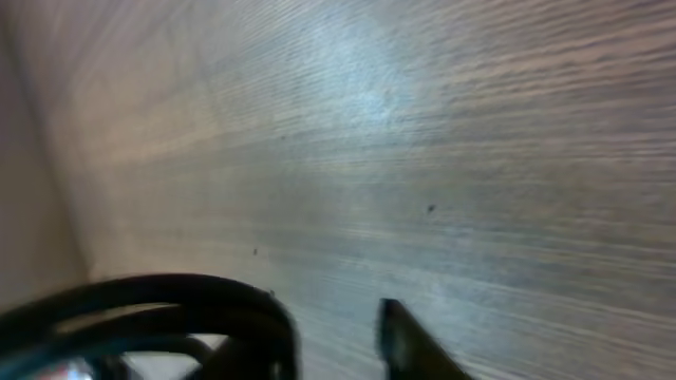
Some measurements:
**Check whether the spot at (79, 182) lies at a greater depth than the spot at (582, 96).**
Yes

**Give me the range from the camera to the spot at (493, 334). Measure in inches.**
6 in

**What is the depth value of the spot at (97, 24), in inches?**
13 in

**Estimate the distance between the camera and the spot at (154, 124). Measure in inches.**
13 in

